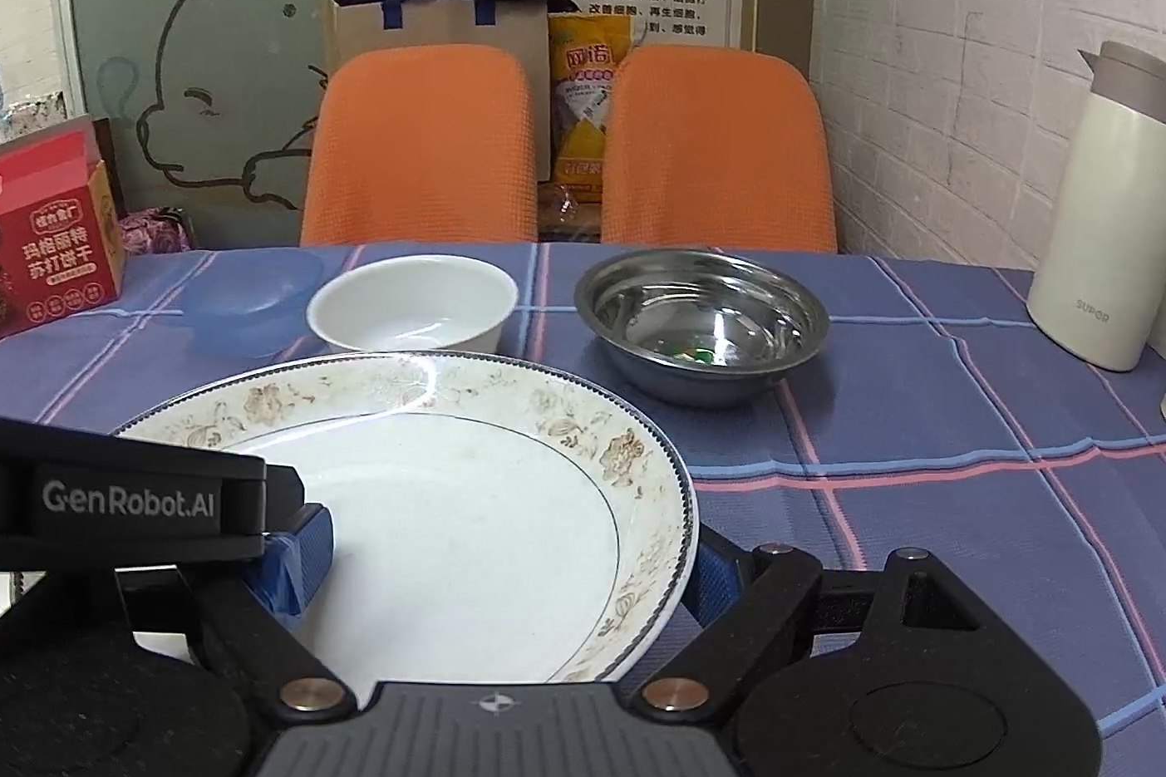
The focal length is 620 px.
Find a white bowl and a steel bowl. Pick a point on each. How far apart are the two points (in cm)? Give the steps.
White bowl: pixel (401, 303), depth: about 38.4 cm
Steel bowl: pixel (697, 329), depth: about 36.2 cm
Difference across the image: about 18.1 cm
Depth difference = 38.4 - 36.2 = 2.2 cm
Total distance = sqrt(difference across the image^2 + depth difference^2) = sqrt(18.1^2 + 2.2^2) = 18.2 cm
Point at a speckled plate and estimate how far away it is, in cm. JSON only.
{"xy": [512, 513], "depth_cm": 15.6}
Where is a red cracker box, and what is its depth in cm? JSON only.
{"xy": [9, 239], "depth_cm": 39.7}
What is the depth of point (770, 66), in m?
0.837
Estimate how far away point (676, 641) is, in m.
0.180
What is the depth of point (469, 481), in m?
0.167
